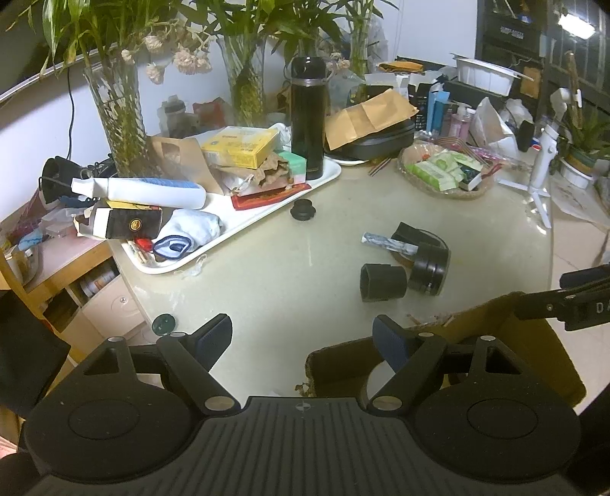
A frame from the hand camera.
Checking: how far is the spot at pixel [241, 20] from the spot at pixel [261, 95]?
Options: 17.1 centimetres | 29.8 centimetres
17.1 centimetres
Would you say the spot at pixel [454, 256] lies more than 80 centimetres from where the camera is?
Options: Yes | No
No
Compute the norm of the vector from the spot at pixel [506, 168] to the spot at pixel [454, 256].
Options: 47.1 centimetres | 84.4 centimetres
47.1 centimetres
